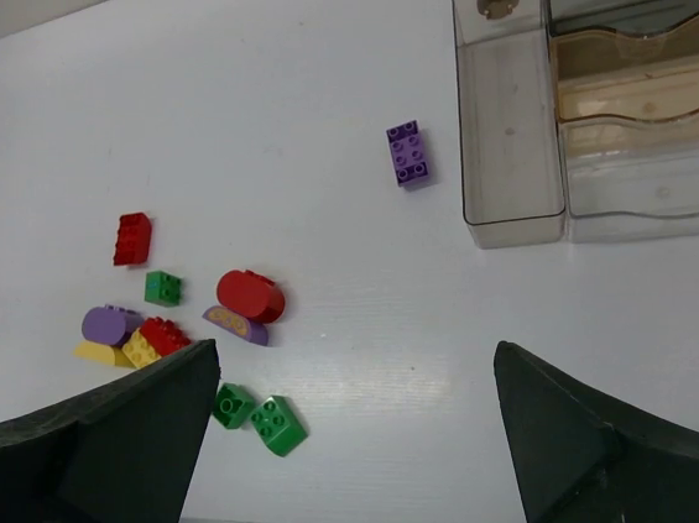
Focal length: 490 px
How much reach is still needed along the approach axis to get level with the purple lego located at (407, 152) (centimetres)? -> Roughly 32.1 cm
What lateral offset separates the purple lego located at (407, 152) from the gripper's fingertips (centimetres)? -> 3.6 cm right
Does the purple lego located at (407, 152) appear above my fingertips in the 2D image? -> Yes
